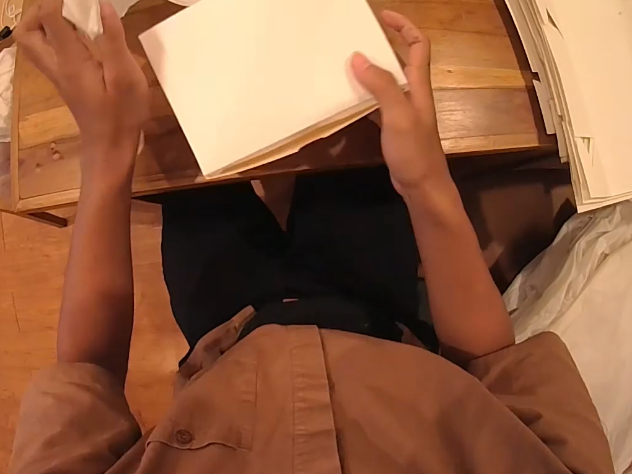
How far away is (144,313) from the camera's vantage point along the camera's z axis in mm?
1091

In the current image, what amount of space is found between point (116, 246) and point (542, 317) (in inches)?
20.68

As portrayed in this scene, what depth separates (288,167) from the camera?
13.47 inches

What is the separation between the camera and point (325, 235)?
599 millimetres

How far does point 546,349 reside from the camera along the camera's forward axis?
1.059 feet

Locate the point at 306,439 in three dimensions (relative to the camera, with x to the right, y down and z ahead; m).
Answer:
(-0.002, 0.142, 0.242)

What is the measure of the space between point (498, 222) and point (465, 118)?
0.36m

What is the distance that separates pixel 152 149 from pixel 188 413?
0.24 metres

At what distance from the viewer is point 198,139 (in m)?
0.25

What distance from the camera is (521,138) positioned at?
35.4cm

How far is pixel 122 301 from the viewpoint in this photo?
0.32 meters

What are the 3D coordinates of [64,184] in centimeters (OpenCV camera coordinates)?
(-25.7, -5.1, 32.8)

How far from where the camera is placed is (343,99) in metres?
0.25

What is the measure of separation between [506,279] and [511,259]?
0.04 metres

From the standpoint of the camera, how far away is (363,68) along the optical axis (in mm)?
239

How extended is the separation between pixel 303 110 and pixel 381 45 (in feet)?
0.24

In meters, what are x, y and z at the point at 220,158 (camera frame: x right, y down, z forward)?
(-0.066, -0.055, 0.259)
